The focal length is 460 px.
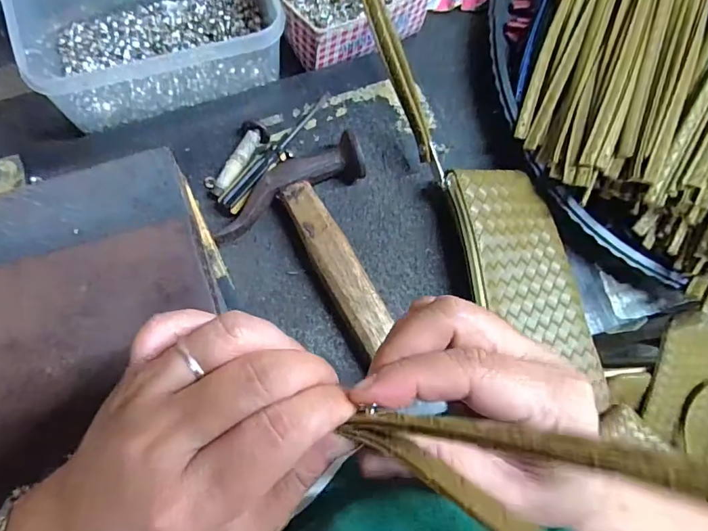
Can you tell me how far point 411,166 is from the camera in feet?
1.28

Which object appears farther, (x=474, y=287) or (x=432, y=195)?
(x=432, y=195)

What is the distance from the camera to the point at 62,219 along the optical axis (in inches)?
10.63

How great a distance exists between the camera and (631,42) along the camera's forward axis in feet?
1.29

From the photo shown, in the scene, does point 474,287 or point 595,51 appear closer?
point 474,287

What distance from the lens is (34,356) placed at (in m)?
0.23

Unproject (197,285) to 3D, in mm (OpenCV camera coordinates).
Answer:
(-91, 12, 256)

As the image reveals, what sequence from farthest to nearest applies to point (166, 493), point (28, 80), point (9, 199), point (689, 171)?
point (689, 171), point (28, 80), point (9, 199), point (166, 493)

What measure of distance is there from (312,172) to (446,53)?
0.652 feet

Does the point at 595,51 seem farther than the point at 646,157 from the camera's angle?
Yes

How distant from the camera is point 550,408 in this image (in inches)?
5.75

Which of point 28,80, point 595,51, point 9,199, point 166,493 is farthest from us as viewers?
point 595,51

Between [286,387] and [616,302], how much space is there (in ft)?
1.22

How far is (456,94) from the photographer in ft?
1.44

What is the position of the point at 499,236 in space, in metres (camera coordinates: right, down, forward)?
(0.110, -0.021, 0.358)

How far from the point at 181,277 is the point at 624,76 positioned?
14.72 inches

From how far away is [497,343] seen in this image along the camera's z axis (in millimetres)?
159

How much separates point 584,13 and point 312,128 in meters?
0.25

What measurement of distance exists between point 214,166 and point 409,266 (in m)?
0.18

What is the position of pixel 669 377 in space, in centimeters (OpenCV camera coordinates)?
(35.4, 12.8, 53.6)

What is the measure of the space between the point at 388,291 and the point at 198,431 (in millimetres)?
250

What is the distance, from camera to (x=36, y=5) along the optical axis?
385 mm

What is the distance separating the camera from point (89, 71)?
1.260 ft
